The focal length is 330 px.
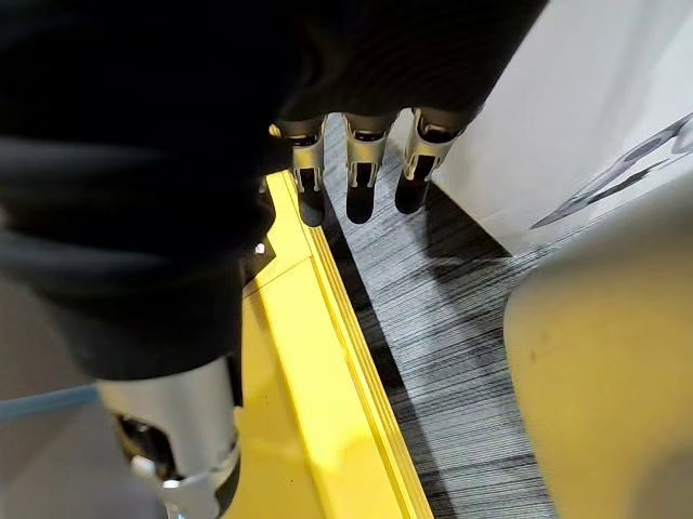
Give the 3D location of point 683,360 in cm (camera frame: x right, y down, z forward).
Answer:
(11.5, 2.9, 10.6)

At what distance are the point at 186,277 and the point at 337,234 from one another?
2.215 feet

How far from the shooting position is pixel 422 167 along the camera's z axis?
13.1 centimetres

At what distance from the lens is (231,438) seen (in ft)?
0.292

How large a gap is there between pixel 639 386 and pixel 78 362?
17.3cm

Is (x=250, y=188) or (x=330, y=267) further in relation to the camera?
(x=330, y=267)

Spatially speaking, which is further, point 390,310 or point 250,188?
point 390,310

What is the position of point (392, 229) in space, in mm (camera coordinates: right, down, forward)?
(112, -89, 659)

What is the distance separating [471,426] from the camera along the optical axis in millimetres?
584

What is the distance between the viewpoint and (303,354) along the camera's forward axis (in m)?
0.514

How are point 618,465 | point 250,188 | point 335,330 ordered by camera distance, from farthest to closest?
point 335,330, point 618,465, point 250,188

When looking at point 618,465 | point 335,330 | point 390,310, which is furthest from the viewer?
point 390,310

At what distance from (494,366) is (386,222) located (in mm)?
330

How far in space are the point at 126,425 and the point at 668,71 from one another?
0.262m

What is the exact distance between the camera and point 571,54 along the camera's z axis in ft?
0.432

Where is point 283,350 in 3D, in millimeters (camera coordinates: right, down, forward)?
(-88, 126, 536)

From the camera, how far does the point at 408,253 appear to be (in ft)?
2.098

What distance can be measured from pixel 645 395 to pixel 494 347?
0.479m

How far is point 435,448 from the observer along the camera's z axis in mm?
619

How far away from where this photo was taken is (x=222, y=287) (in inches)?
2.56

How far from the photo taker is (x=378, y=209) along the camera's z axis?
67.4 centimetres

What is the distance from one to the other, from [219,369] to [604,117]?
22.9 cm
